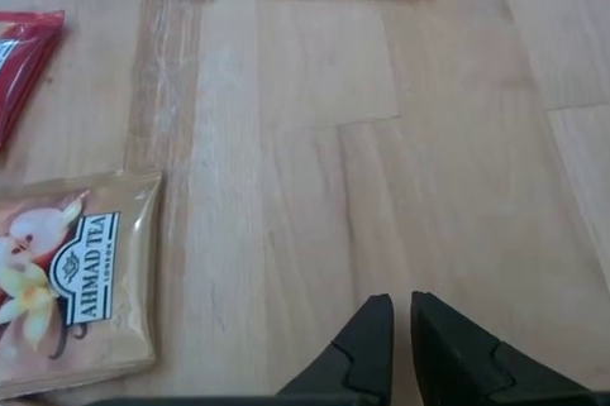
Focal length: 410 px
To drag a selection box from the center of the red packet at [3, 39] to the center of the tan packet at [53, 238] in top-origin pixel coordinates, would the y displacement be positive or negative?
Positive.

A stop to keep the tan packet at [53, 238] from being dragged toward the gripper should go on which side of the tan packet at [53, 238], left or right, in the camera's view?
Right.

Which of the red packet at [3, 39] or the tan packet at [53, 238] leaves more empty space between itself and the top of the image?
The tan packet.

